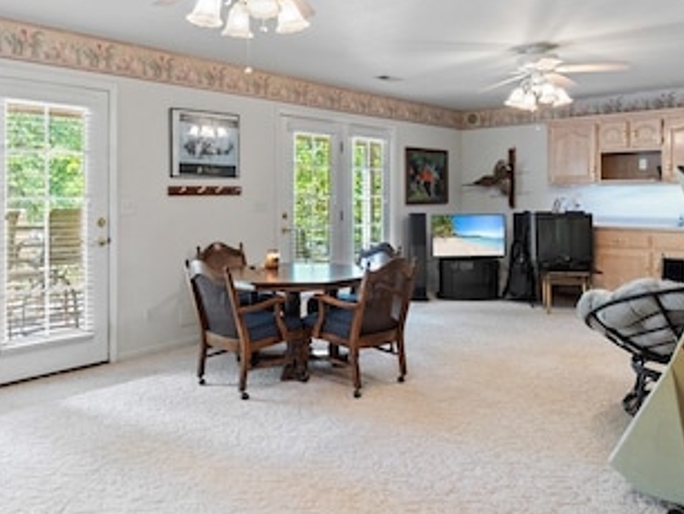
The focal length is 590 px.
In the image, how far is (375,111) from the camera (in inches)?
262

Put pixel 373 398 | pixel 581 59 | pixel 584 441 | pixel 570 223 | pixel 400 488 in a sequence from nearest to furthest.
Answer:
pixel 400 488, pixel 584 441, pixel 373 398, pixel 581 59, pixel 570 223

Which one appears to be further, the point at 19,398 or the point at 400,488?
the point at 19,398

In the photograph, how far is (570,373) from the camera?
4.29 metres

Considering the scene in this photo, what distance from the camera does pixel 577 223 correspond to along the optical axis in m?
6.69

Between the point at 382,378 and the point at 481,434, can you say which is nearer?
the point at 481,434

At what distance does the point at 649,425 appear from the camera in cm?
251

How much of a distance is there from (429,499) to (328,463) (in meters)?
0.51

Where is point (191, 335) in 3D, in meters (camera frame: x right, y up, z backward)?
(-1.28, -0.63, -4.95)

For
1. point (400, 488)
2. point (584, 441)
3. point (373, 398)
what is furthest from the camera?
point (373, 398)

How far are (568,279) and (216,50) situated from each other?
4546 mm

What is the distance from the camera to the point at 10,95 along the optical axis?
142 inches

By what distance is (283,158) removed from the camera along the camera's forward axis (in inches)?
222

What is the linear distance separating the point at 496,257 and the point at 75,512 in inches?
227

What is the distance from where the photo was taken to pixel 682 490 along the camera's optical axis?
7.96 feet

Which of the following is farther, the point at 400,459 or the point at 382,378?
the point at 382,378

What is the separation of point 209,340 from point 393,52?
2.63m

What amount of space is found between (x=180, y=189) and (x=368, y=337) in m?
2.02

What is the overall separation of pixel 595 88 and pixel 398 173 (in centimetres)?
230

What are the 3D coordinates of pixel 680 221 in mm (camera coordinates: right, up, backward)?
(3589, 430, -6592)

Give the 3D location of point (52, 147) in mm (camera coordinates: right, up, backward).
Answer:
(-2015, 772, -3895)

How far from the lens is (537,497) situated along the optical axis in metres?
2.58

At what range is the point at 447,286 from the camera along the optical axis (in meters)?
7.28
